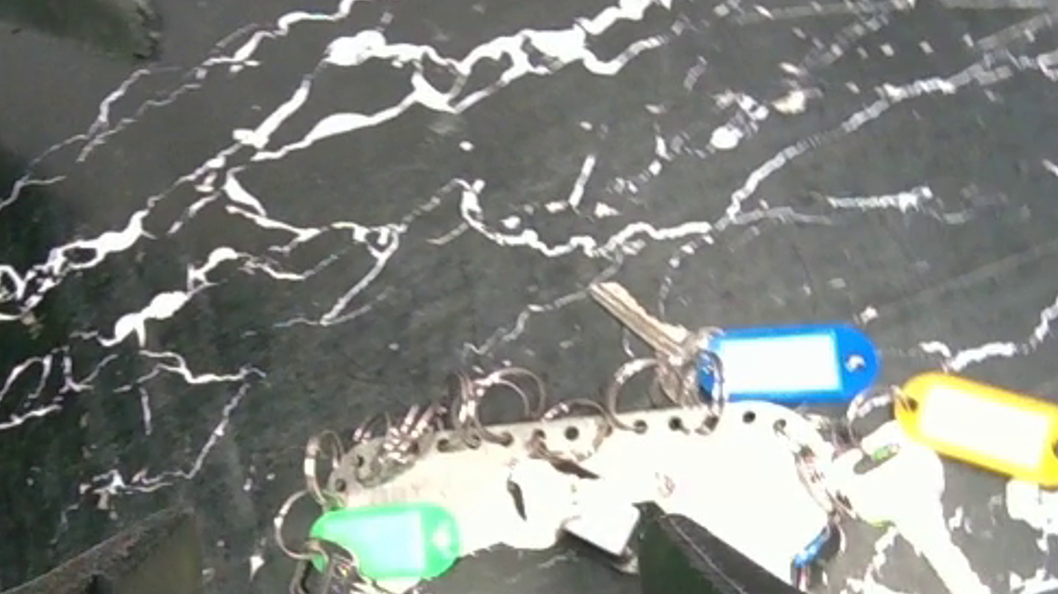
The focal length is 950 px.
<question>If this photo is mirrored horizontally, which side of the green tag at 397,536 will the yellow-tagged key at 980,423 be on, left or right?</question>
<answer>left</answer>
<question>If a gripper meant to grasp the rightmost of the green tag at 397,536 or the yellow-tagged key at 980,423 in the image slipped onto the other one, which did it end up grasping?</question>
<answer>the green tag</answer>
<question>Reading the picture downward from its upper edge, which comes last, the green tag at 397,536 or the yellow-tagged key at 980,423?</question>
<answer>the green tag</answer>
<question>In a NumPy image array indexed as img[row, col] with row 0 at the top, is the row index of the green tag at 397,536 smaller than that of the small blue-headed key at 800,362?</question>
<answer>no</answer>
